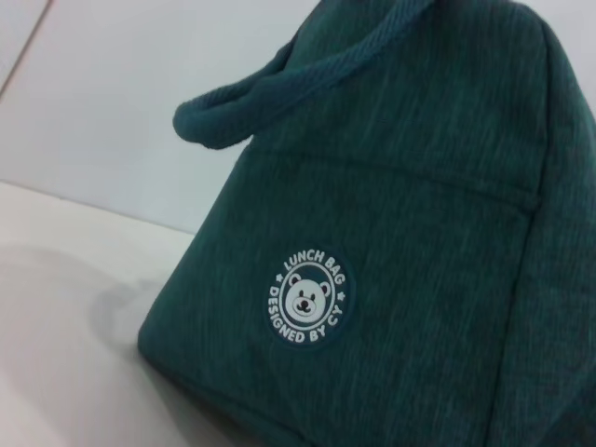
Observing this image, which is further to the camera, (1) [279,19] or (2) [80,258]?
(1) [279,19]

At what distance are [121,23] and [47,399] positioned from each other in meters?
0.29

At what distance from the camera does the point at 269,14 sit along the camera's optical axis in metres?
0.51

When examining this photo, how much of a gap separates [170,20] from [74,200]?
0.17 m

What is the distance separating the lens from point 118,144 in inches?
18.67

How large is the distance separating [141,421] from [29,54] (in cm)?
26.3

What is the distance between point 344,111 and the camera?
26.0 centimetres

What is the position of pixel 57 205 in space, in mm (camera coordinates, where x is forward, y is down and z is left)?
(440, -16, 181)

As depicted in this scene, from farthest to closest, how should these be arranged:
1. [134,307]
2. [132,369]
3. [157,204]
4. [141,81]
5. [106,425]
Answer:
[157,204], [141,81], [134,307], [132,369], [106,425]

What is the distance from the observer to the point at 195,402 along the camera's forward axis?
0.30m

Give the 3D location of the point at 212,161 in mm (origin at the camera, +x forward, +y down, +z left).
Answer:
(560, -64, 78)

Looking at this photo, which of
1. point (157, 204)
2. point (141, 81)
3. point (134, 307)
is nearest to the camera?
point (134, 307)

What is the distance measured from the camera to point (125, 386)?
10.82 inches

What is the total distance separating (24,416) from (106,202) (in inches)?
11.90

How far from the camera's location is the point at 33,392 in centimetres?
23.3

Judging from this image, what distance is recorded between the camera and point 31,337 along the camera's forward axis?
0.27 m

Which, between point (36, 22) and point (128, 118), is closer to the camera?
point (36, 22)

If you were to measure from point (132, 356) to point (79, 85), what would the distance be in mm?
221

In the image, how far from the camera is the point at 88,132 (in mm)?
448

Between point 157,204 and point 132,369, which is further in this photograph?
point 157,204

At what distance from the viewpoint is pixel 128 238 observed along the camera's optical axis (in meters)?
0.47

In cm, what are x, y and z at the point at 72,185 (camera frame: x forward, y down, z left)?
(46.5, -3.3, 17.9)

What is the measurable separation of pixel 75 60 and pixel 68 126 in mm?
52
